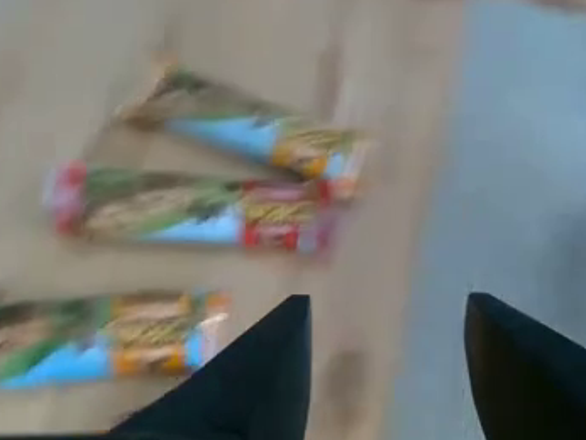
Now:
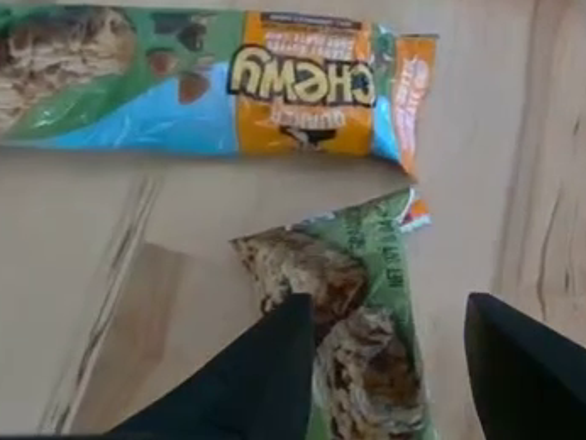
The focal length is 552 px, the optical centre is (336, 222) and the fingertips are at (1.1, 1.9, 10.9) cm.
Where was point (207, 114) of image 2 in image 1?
[94, 357]
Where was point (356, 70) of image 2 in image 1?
[179, 320]
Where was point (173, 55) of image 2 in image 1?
[74, 327]
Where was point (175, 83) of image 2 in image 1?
[74, 343]
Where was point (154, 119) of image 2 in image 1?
[63, 364]
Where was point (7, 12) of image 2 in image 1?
out of view
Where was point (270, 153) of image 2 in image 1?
[131, 373]
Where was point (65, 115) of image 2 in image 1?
[11, 368]
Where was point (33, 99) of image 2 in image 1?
out of view
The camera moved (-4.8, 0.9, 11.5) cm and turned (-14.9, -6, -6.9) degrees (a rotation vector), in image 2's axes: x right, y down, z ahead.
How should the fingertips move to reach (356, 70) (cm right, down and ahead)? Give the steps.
Match in image 1: (179, 320)
Lens distortion: small
Corrected for the turn = (179, 320) rotated by (14.9, 6, 6.9) degrees = (239, 159)
Disparity in x = 239 − 356 = -117 px
Pixels from centre = 239 − 336 = -97 px
Depth = (focal length × move right − pixels from centre × move ahead) / disparity = (552 × (-4.8) − (-97) × 11.5) / (-117) = (-2649.6 − (-1115.5)) / (-117) = -1534.1 / (-117) = 13.1 cm
Right of the camera = (x − centre x) × depth / focal length = (356 − 336) × 13.1 / 552 = 0.5 cm
Down from the camera = (y − centre y) × depth / focal length = (70 − 222) × 13.1 / 552 = -3.6 cm
From the fingertips = (right, down, depth) − fingertips = (0.5, -3.6, 13.1) − (1.1, 1.9, 10.9) = (-0.6, -5.5, 2.2) cm
Between the fingers? no
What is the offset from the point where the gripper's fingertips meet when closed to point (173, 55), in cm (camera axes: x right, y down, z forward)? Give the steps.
Match in image 1: (74, 327)
Lens distortion: small
Corrected for the turn = (74, 327) rotated by (14.9, 6, 6.9) degrees = (142, 154)
Disparity in y = 154 − 55 = 99 px
Pixels from centre = 154 − 222 = -68 px
Depth = (focal length × move down − pixels from centre × move ahead) / disparity = (552 × 0.9 − (-68) × 11.5) / 99 = (496.8 − (-782)) / 99 = 1278.8 / 99 = 12.9 cm
Right of the camera = (x − centre x) × depth / focal length = (173 − 336) × 12.9 / 552 = -3.8 cm
Down from the camera = (y − centre y) × depth / focal length = (55 − 222) × 12.9 / 552 = -3.9 cm
From the fingertips = (right, down, depth) − fingertips = (-3.8, -3.9, 12.9) − (1.1, 1.9, 10.9) = (-4.9, -5.8, 2.0) cm
Between the fingers? no
